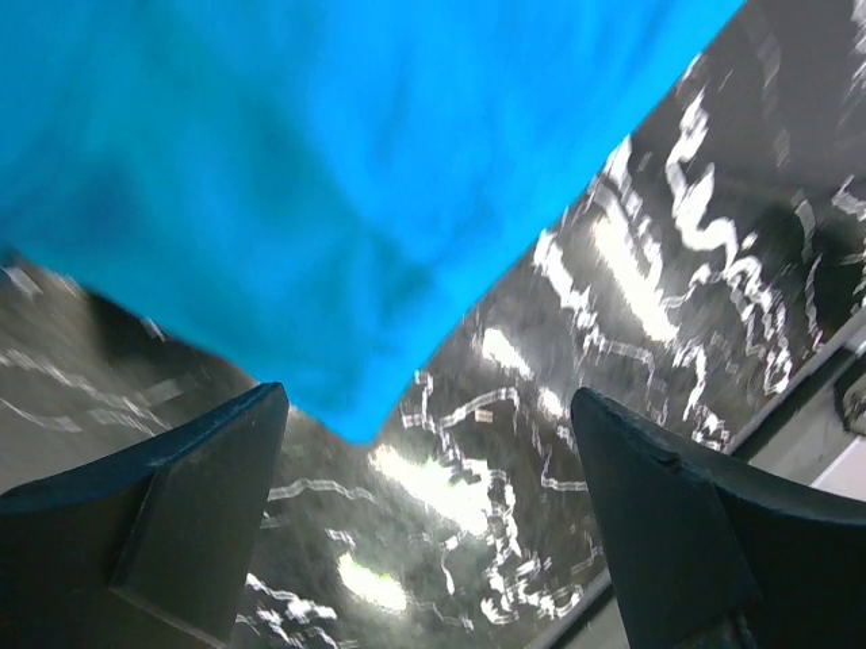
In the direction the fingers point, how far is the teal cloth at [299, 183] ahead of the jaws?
Close to 4.6 cm.
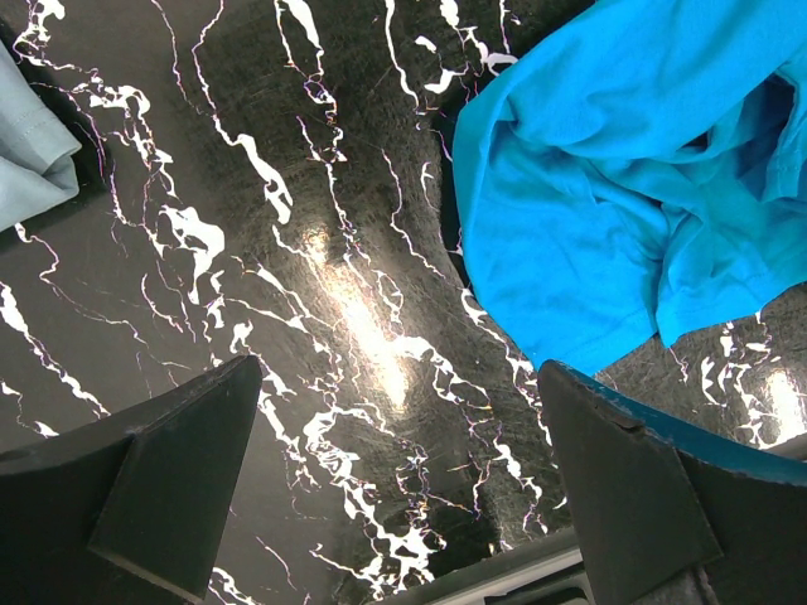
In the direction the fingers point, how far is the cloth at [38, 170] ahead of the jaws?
Close to 12.7 cm.
